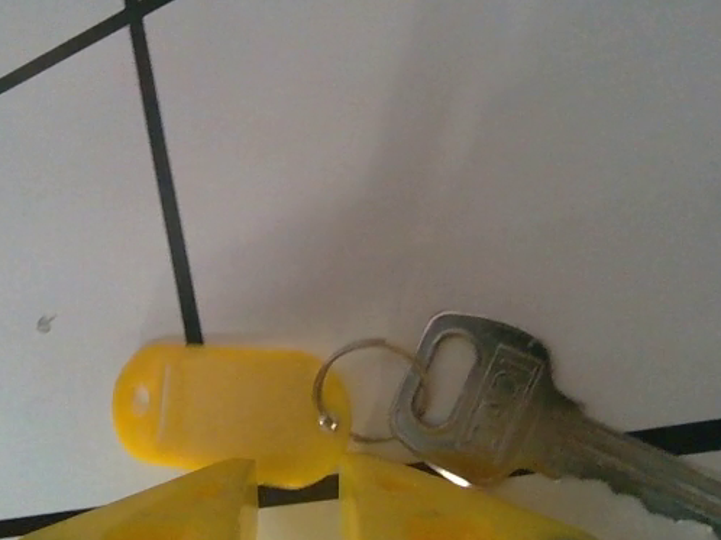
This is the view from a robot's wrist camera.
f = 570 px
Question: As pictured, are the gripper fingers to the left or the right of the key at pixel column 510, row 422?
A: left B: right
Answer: A: left

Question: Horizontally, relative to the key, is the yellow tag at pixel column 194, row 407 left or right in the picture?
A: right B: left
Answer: B: left

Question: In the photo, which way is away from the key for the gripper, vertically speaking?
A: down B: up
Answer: A: down

